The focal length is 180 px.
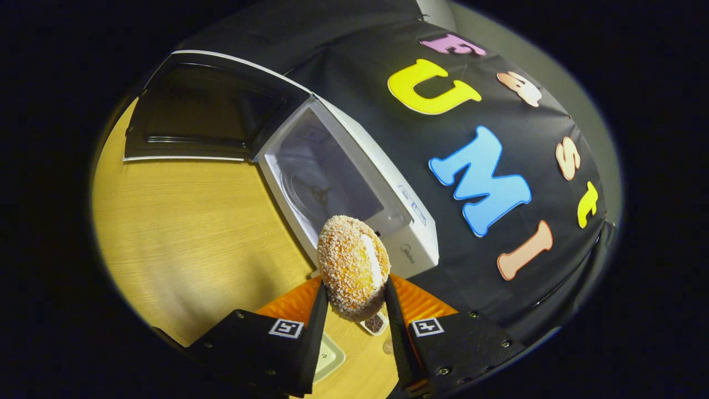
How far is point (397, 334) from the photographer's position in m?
0.07

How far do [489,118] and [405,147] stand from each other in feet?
1.18

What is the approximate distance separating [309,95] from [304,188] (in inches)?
9.48

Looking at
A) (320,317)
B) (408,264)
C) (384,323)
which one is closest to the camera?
(320,317)

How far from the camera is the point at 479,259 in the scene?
1.523 ft

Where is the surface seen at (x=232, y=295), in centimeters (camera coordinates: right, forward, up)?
(-18.2, 17.9, -15.4)

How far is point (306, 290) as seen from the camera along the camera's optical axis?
0.364 feet

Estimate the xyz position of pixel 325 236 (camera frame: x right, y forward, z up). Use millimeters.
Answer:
(-24, 138, -30)

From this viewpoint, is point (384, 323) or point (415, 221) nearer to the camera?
point (415, 221)

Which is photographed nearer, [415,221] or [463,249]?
[415,221]

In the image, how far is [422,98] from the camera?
47.2 cm

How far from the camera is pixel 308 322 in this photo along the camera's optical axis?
0.07m

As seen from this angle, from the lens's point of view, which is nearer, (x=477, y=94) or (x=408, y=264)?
(x=408, y=264)

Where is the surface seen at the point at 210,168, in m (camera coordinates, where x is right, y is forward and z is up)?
(-0.299, 0.266, 0.083)

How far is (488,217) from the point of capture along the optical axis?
0.45 m

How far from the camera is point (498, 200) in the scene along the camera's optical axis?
436 millimetres

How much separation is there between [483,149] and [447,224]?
314mm

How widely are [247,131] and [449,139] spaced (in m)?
0.57

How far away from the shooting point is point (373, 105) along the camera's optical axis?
1.750 ft

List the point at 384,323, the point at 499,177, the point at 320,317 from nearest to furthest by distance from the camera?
the point at 320,317 → the point at 384,323 → the point at 499,177

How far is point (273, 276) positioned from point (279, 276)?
0.038 feet

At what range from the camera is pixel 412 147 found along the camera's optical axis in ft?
1.70

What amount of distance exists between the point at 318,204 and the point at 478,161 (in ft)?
1.67
